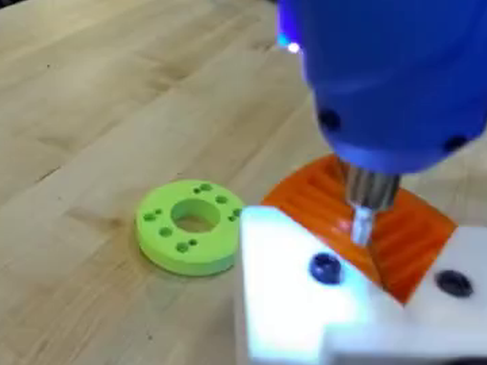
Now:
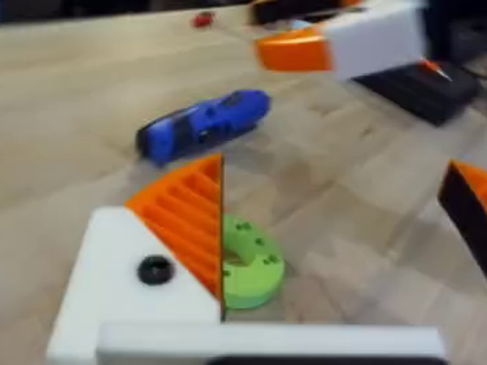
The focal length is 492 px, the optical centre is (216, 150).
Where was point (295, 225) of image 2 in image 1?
[256, 171]
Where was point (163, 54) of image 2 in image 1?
[89, 28]
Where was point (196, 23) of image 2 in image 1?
out of view
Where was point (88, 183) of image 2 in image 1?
[34, 184]
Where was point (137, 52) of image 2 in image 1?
[61, 31]
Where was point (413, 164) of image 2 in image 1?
hidden
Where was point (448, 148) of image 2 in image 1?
hidden
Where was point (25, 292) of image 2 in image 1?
out of view
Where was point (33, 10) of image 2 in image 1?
out of view
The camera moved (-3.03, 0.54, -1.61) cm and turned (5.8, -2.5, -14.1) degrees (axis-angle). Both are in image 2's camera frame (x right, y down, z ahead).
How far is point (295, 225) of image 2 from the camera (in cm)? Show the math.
Match in image 1: (256, 171)
Lens distortion: small
Without the rotation = (256, 171) rotated by (-5.8, 2.5, 14.1) degrees = (265, 233)
Parallax in x = 265 - 295 = -30 px
Pixels from centre = 265 - 216 = 49 px
Depth = (focal length * move right - pixels from centre * move ahead) / parallax = (492 * (-3.03) - 49 * (-1.61)) / (-30) = (-1490.76 - (-78.89)) / (-30) = -1411.87 / (-30) = 47.1 cm
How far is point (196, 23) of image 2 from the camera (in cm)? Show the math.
Match in image 1: out of view, so can't triangulate
Estimated depth ≈ 86.9 cm
